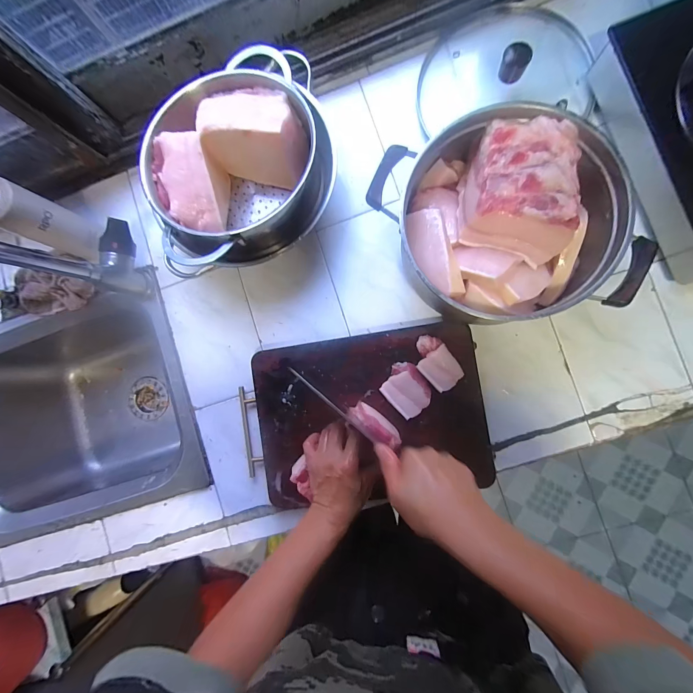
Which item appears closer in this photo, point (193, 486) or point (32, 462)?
point (193, 486)

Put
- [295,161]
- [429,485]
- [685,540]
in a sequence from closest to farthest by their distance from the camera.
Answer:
[429,485] → [295,161] → [685,540]

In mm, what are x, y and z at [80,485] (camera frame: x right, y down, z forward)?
(-611, 319, 720)

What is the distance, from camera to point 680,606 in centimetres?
105.4

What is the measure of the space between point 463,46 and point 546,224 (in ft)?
1.321

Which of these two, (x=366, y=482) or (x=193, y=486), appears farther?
(x=193, y=486)

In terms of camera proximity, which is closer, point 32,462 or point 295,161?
point 295,161

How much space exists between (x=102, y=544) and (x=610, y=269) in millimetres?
863

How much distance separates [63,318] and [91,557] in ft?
1.433

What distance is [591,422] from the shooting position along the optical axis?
0.469 meters

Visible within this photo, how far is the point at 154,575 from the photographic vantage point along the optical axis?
0.994m

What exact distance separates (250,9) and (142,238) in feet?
1.286

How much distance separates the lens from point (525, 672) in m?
0.276

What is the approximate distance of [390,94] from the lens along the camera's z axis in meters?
0.532

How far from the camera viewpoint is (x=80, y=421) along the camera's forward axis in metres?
0.770

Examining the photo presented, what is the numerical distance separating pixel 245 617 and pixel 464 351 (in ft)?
1.363

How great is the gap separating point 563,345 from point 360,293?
0.316 m

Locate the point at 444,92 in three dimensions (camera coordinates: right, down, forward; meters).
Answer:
(0.164, -0.427, 0.526)

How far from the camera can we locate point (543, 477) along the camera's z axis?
3.637 feet

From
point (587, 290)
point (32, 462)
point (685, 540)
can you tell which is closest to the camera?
point (587, 290)

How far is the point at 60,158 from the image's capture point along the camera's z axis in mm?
507

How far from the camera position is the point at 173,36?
461 millimetres

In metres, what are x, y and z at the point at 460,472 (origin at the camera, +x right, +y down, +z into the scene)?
(0.116, 0.129, 0.320)
